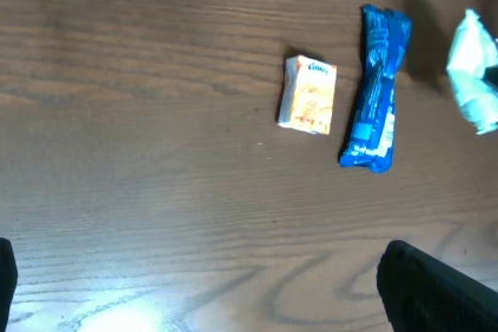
end effector to the blue wrapper at (x=369, y=153) axial	30.0 centimeters.
required lateral move for the blue wrapper at (x=369, y=153)	Right.
